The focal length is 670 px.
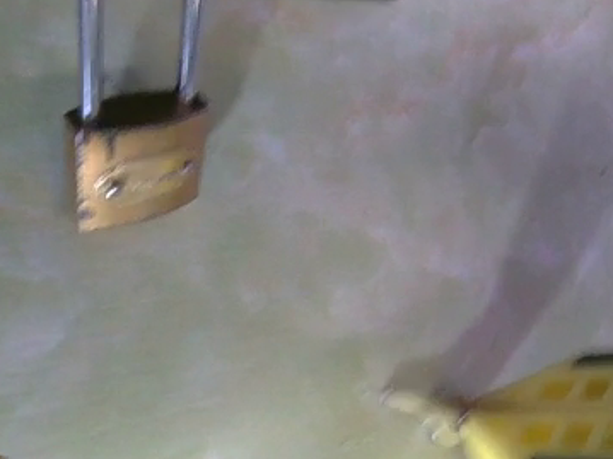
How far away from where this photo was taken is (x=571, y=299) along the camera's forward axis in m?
0.26

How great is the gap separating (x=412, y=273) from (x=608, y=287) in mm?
118

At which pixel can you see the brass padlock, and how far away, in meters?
(135, 156), 0.138 meters

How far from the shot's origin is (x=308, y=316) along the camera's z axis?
185 millimetres

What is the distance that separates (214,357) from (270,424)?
0.02 m

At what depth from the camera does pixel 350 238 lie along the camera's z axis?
19.9 centimetres

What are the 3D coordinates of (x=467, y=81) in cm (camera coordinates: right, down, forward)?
(5.8, -5.4, 24.1)

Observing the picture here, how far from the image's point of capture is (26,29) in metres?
0.15

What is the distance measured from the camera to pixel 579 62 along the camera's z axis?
0.956 ft

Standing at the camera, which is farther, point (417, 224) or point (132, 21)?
point (417, 224)

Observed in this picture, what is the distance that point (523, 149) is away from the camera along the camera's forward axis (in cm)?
25.6

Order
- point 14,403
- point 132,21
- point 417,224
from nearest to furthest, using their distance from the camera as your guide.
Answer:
point 14,403 → point 132,21 → point 417,224

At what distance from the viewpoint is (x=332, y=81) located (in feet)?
0.66

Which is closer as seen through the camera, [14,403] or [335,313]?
[14,403]

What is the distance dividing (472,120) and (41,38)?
0.485 feet

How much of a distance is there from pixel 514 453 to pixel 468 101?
4.86 inches

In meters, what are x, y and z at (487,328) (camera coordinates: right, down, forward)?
(0.063, 0.034, 0.230)

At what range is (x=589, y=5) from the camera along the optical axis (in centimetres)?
30.3
